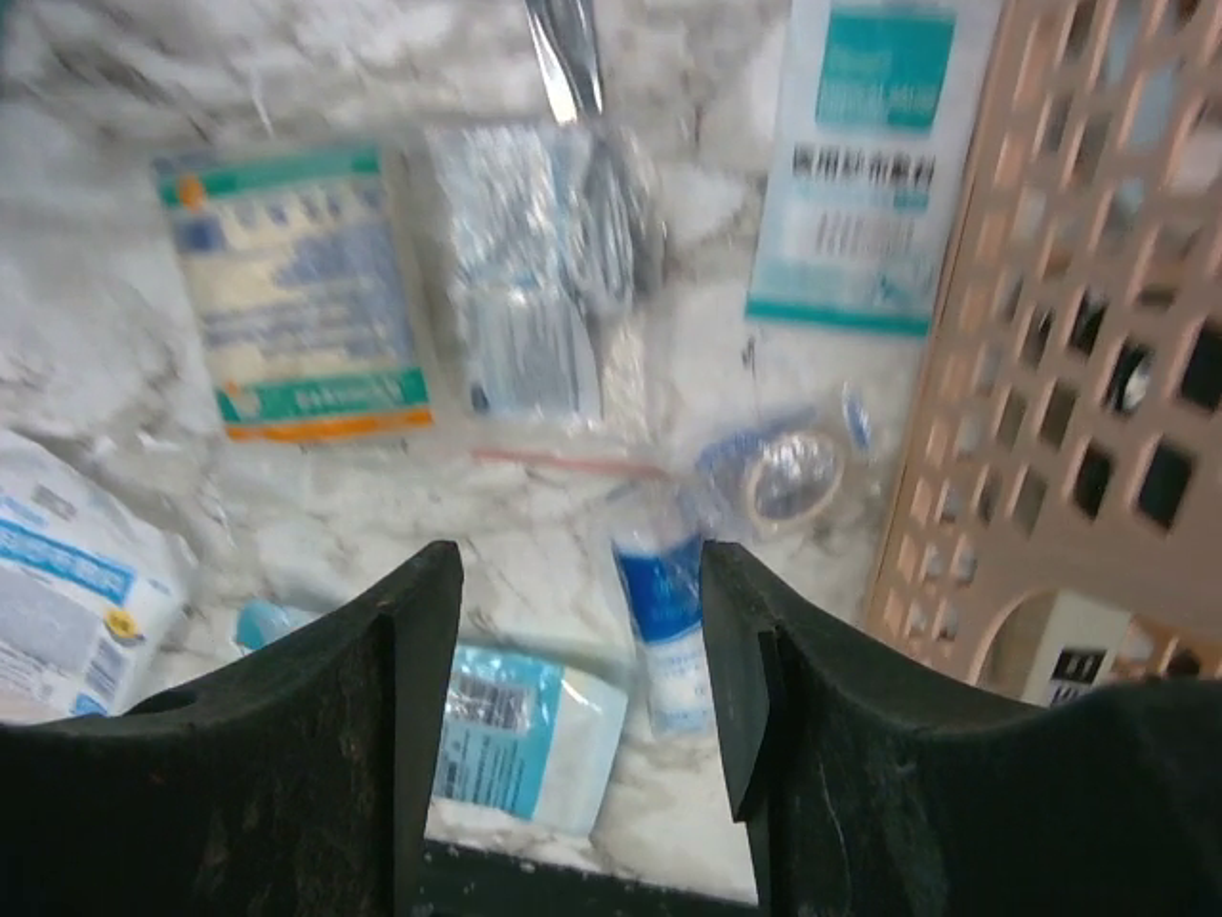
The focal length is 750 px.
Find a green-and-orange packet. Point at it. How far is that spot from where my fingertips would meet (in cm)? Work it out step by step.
Where the fingertips would meet: at (579, 554), depth ≈ 14.9 cm
Green-and-orange packet: at (298, 285), depth ≈ 23.8 cm
Forward = object depth − fingertip depth = 23.8 − 14.9 = 8.9 cm
Right of the fingertips ≈ -9.4 cm
Down from the fingertips ≈ -7.4 cm
Total distance = √(forward² + right² + down²) = √(8.9² + (-9.4)² + (-7.4)²) = 14.9 cm
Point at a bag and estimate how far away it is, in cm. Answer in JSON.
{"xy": [793, 472], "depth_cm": 25.3}
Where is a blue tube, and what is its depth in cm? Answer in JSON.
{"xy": [661, 608], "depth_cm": 25.4}
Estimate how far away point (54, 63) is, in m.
0.245
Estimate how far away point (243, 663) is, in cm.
8.7
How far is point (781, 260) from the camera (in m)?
0.240
